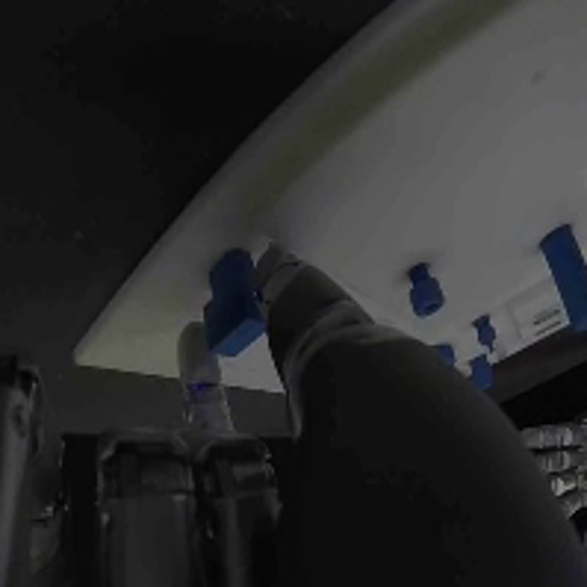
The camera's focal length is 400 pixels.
[request] Out of point [128, 75] and point [205, 140], which one is the farther away?
[reply] point [205, 140]
[request] how far is point [60, 98] from point [205, 140] in real life
A rough figure will do. Don't use digits.
[reply] four centimetres
[request] Say the depth of point [60, 98]. A rough figure will do. Don't use digits.
[reply] nine centimetres
[request] how far away is point [494, 116] from the camera in this shot
A rough figure will do. Don't use digits.
[reply] ten centimetres
[request] how far away is point [426, 184] from the camera in this shot
A rough figure will do. Don't use digits.
[reply] twelve centimetres
